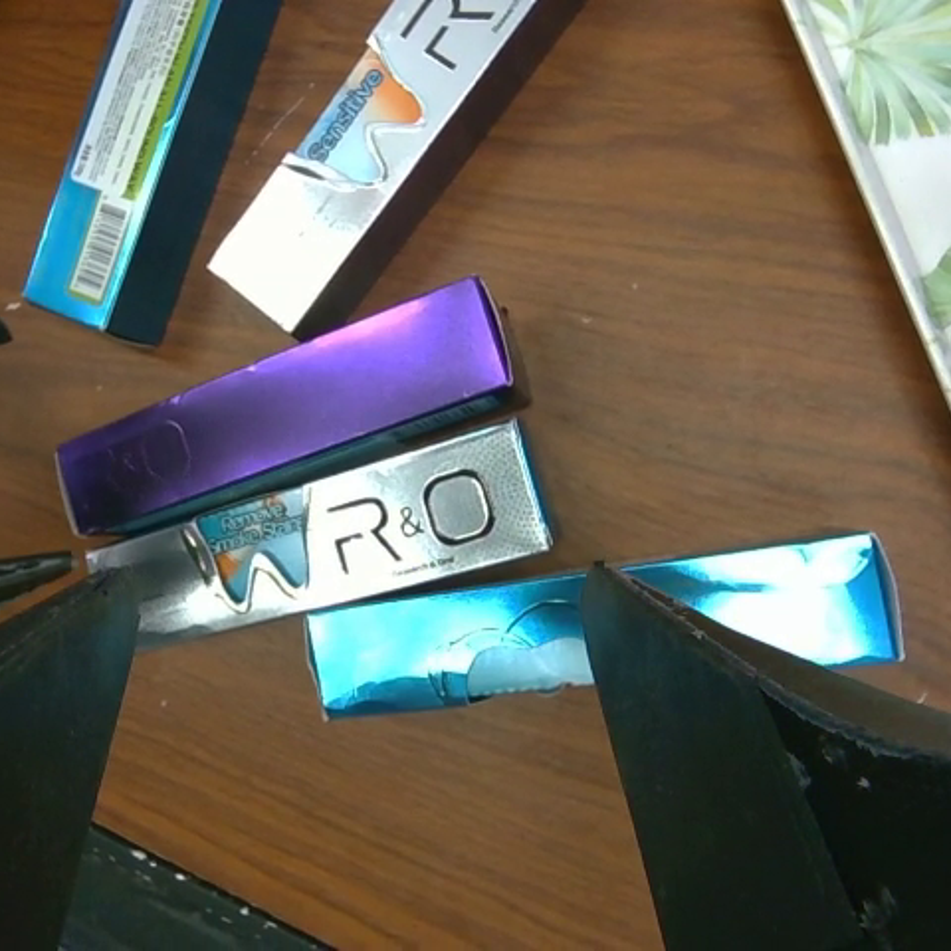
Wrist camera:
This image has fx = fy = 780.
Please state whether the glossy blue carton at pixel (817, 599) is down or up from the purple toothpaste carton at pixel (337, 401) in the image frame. Down
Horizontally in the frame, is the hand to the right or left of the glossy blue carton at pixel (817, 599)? Left
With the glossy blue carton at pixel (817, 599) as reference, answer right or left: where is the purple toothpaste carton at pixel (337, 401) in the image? Left
